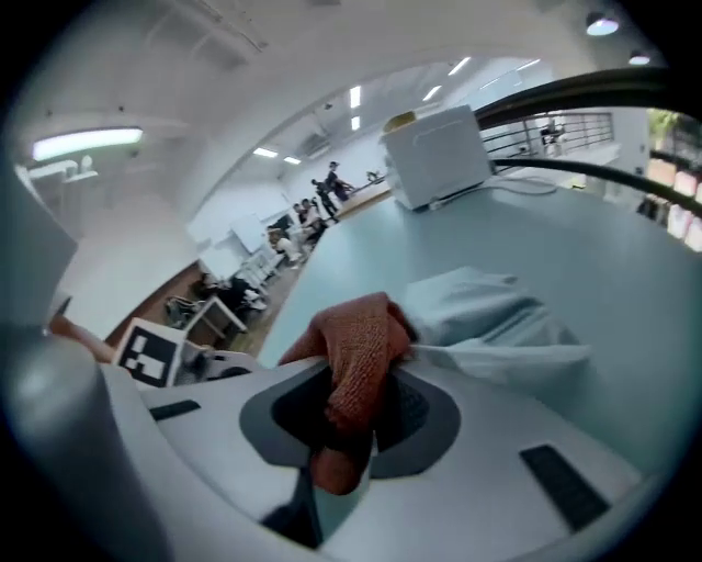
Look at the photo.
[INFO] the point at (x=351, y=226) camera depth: 77.3 centimeters.
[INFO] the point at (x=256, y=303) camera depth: 266.8 centimeters.
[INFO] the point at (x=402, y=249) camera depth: 36.3 centimeters.
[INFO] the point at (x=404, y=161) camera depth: 41.0 centimeters.
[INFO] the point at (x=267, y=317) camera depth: 237.9 centimeters.
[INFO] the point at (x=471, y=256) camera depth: 23.5 centimeters.
